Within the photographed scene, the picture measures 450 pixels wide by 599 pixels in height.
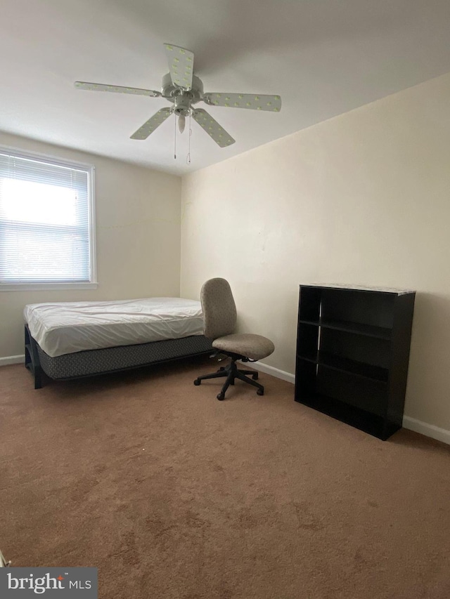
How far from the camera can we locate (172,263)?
450 cm

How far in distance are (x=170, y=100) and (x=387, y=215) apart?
5.77ft

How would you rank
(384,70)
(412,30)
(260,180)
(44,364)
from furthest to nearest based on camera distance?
(260,180), (44,364), (384,70), (412,30)

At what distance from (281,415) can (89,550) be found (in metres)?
1.53

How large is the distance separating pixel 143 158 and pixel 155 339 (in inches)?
91.5

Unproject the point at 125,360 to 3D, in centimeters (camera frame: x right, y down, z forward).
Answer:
(-93, 57, 277)

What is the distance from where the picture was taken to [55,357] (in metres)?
2.40

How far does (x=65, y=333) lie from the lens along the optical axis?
2400mm

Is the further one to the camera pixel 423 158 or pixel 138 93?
pixel 423 158

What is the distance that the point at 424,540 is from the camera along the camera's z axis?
50.6 inches

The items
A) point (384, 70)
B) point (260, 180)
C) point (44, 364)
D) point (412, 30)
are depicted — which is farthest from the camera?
point (260, 180)

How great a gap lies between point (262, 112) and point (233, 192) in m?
1.13

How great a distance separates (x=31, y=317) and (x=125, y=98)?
212cm

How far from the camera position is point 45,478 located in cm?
159

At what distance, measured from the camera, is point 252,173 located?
3.31 metres

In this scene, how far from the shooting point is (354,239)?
2.48 m

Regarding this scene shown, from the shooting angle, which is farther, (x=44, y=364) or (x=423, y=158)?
(x=44, y=364)

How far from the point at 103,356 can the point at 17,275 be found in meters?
1.59

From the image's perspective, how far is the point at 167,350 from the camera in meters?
3.06

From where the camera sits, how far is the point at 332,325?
2.34 m

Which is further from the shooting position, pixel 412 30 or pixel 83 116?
pixel 83 116

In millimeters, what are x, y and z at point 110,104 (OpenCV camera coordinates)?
(-934, -1583, 2412)

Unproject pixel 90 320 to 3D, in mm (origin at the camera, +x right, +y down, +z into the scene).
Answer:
(-1202, 188, 2650)
